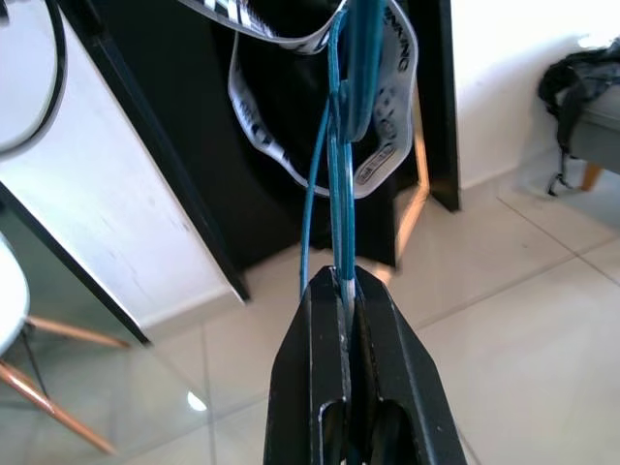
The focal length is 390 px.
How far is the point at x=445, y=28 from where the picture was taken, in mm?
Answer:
About 946 millimeters from the camera.
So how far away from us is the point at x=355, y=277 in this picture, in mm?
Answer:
Roughly 89 millimeters.
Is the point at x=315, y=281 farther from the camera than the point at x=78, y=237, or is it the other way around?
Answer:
It would be the point at x=78, y=237.
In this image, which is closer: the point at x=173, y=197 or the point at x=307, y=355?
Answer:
The point at x=307, y=355 is the nearer one.
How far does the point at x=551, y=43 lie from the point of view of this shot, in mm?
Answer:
About 1019 millimeters.
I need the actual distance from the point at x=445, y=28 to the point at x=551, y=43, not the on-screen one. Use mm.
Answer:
My estimate is 312 millimeters.
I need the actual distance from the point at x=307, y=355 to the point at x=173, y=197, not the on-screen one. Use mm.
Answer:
approx 1004 millimeters
